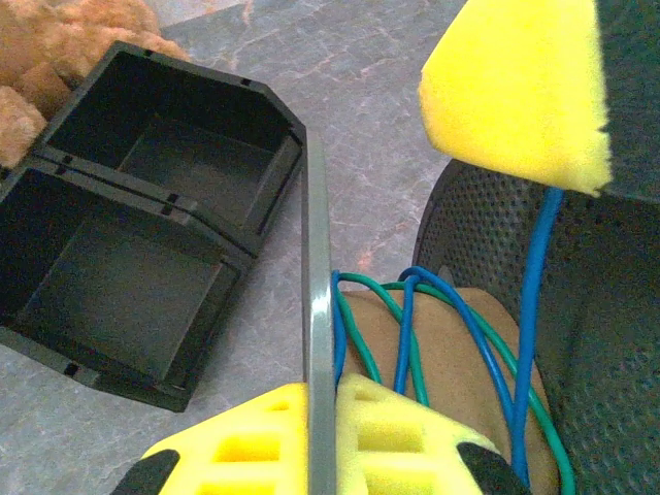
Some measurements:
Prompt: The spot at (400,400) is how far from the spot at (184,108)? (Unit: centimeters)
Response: 36.7

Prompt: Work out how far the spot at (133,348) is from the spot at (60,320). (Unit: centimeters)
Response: 6.9

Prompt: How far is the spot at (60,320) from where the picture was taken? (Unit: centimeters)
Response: 32.6

